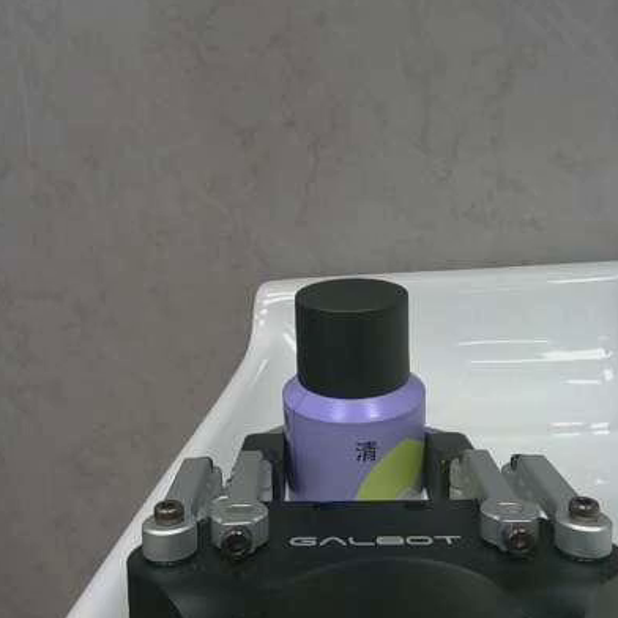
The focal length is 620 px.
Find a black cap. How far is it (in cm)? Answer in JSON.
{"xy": [349, 319], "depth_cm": 17.9}
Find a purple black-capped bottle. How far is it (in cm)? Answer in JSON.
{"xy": [353, 398], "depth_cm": 18.5}
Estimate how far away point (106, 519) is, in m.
0.51
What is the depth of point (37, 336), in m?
0.46
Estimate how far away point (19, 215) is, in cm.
43.1
